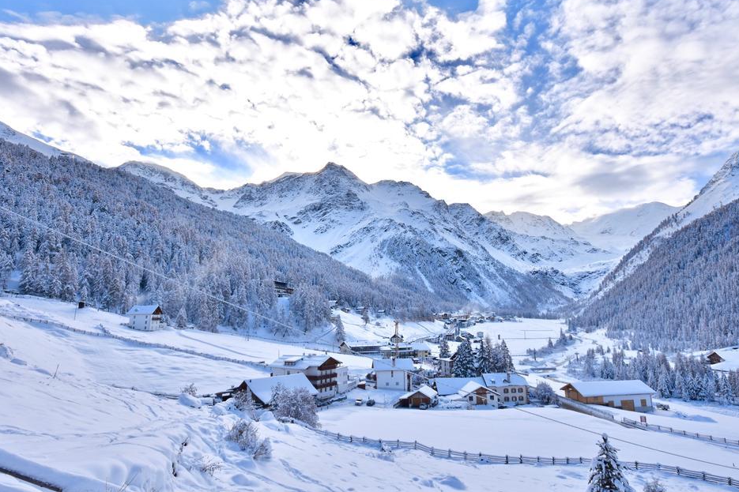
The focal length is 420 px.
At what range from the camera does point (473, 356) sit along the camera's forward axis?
71996 mm

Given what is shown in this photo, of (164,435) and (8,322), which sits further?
(8,322)

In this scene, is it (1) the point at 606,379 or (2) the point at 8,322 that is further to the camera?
(1) the point at 606,379

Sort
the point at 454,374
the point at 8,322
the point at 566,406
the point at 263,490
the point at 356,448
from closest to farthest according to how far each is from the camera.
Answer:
the point at 263,490 → the point at 356,448 → the point at 8,322 → the point at 566,406 → the point at 454,374

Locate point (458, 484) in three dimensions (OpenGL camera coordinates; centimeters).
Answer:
(417, -1082, -1945)

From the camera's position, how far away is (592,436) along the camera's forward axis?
3587 centimetres

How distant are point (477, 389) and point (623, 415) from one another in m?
17.8

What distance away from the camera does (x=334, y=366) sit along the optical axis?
59893mm

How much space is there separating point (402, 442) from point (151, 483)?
865 inches

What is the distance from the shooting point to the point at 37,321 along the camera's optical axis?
52.7m

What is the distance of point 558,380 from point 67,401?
78272 millimetres

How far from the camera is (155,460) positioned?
10.7 metres

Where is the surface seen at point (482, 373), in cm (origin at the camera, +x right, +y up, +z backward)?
(1929, -2134, -6993)

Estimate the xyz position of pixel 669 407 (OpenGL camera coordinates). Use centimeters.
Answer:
(4202, -2259, -5584)

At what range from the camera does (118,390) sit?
2079 cm

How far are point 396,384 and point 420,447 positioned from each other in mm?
38008

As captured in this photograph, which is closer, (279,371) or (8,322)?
(8,322)

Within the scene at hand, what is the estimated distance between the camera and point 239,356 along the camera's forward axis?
216 feet

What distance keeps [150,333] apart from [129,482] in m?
66.0

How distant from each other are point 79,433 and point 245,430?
20.9ft

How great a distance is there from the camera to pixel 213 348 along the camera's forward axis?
68075 millimetres

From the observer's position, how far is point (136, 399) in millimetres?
19531

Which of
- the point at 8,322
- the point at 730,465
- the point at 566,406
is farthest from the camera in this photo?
the point at 566,406
